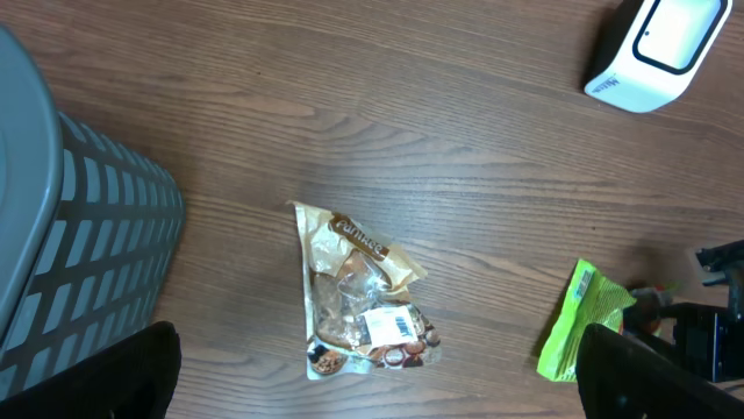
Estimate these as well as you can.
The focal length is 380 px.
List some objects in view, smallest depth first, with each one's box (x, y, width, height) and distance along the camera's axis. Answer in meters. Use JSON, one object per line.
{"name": "gray plastic basket", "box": [0, 27, 185, 373], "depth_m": 0.215}
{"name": "brown snack bag", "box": [292, 203, 149, 176], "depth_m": 0.393}
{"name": "green snack packet", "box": [537, 260, 99, 122], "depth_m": 0.450}

